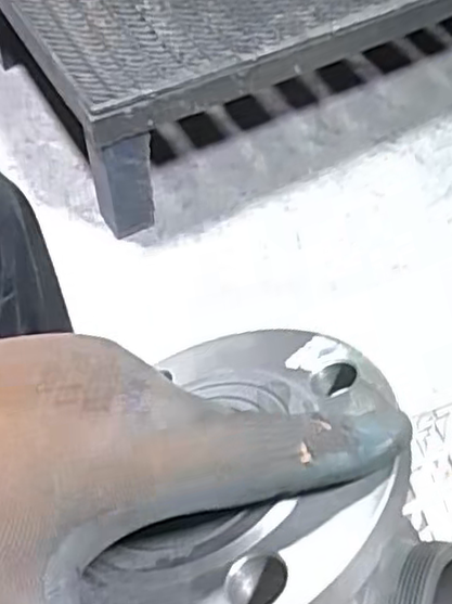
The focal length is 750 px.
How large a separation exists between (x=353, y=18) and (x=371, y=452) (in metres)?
0.705

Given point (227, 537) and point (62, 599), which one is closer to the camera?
point (62, 599)

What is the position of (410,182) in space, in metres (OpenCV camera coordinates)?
(0.239, -0.154, 0.950)

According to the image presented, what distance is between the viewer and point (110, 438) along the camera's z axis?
0.696 ft

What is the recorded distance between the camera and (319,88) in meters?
1.052

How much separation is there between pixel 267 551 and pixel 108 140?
1.927 ft

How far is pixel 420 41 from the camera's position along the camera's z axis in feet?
3.446

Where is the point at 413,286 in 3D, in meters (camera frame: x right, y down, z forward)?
(0.227, -0.018, 0.892)

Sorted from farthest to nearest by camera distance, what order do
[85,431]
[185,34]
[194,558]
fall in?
[185,34], [194,558], [85,431]

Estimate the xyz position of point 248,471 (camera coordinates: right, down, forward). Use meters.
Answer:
(0.007, 0.049, 0.221)

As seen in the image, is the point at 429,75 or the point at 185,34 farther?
the point at 429,75

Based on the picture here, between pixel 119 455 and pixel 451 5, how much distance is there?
83.8 cm

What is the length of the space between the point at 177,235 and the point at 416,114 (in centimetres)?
38.4

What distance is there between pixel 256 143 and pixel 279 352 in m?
0.706

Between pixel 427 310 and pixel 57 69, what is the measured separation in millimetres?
496

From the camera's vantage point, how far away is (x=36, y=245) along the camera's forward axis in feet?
1.459

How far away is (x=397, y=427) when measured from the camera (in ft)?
0.799

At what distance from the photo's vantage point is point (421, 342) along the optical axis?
0.865 metres

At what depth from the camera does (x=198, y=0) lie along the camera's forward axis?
843 mm

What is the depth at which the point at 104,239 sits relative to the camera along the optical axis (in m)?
0.915

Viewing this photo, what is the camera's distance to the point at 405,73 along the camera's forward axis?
3.428 feet

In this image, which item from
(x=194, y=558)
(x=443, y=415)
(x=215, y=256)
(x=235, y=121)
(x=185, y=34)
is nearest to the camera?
(x=194, y=558)

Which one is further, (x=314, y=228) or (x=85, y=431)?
(x=314, y=228)
